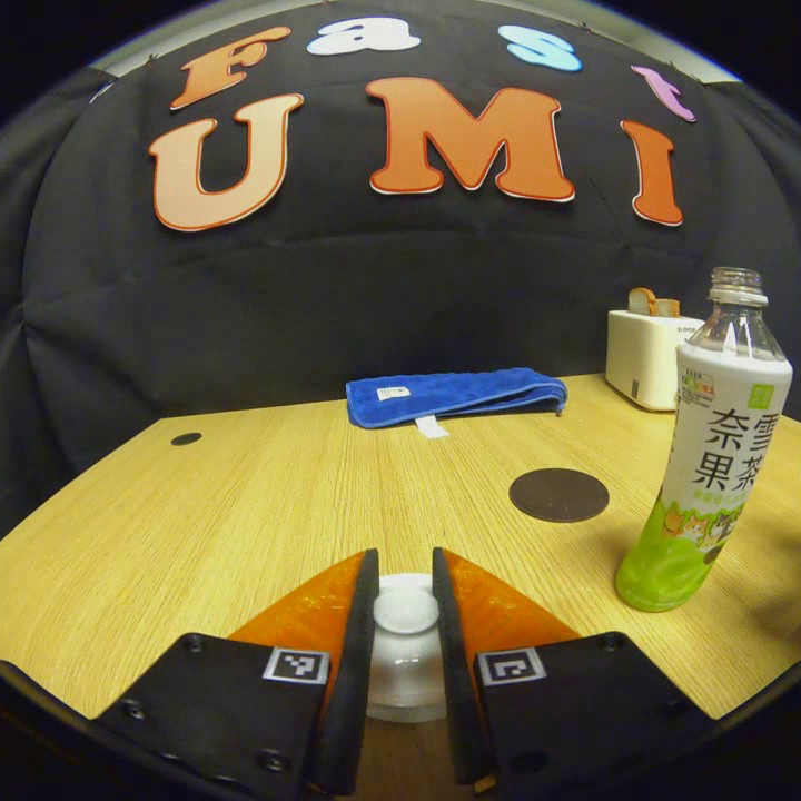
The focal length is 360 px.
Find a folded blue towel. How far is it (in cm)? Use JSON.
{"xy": [451, 398], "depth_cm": 58.7}
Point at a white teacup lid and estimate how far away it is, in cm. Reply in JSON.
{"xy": [406, 655], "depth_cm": 9.0}
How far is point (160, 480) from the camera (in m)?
0.396
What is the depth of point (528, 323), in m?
0.613
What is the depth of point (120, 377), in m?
0.573
